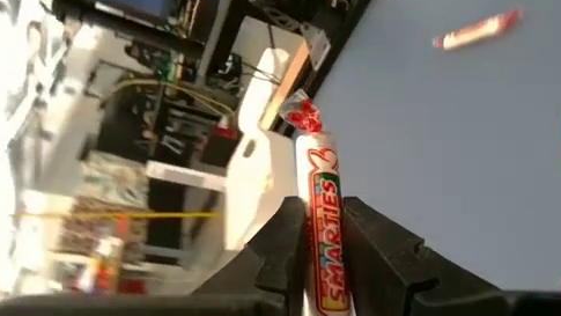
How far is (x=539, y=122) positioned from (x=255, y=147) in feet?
1.646

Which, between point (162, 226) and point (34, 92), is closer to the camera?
point (34, 92)

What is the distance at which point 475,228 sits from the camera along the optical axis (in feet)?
0.953

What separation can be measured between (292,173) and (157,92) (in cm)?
433.4

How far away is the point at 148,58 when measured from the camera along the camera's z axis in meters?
4.840

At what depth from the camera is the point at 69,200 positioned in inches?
182.83

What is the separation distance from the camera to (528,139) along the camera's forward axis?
265mm

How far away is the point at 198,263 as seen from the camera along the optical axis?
5.023 metres

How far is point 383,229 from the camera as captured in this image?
0.079 m

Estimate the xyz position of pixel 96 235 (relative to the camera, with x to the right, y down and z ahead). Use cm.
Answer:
(-229.8, 96.8, 480.2)

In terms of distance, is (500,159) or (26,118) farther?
(26,118)

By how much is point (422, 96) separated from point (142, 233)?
17.900 feet

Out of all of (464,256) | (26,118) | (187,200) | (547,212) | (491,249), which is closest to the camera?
(547,212)

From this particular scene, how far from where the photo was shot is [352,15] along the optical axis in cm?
55.1

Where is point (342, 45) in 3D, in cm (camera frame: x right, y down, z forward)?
(9.9, -17.8, 58.5)

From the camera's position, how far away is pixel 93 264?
4617 mm

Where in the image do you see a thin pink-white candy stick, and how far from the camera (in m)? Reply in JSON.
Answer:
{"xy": [323, 214], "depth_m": 0.099}

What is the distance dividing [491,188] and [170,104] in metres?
4.734
